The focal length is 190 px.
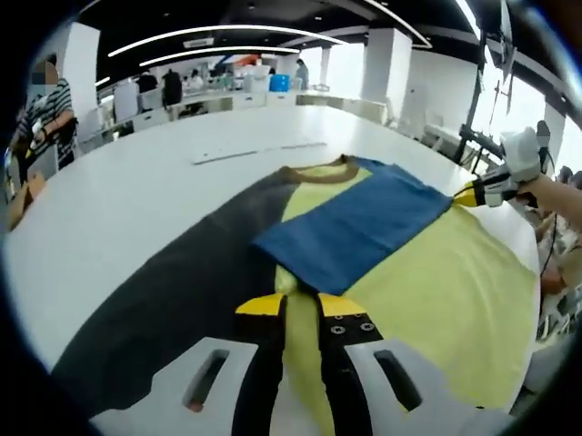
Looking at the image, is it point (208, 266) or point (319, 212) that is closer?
point (208, 266)

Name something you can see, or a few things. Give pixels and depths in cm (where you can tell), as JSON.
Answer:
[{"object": "table", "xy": [118, 200]}, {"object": "dark grey template", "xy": [172, 282], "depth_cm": 13.1}, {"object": "long white strip", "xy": [259, 152], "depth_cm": 35.6}, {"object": "yellow garment", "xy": [436, 282], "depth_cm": 14.7}, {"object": "brown collar", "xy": [327, 171], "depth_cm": 29.8}]

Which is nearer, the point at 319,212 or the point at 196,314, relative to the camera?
the point at 196,314

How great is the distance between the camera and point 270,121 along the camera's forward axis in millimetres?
567

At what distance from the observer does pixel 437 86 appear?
8.510ft

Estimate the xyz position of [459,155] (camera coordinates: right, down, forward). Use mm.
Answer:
(704, -259, 598)

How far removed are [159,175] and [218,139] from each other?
188 mm

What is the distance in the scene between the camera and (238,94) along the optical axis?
5.888ft

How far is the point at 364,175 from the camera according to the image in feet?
0.955

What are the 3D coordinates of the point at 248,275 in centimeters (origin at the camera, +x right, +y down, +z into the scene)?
(-4.1, 4.9, 14.6)

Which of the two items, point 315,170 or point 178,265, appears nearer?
point 178,265

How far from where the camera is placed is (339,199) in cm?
22.8

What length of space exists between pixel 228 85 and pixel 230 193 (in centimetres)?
580.5

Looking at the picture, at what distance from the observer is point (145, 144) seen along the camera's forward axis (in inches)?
16.43

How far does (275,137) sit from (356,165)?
8.44 inches

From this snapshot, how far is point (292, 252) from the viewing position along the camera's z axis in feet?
0.535

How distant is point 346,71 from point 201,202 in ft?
18.099

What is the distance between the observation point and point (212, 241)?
17.2 centimetres
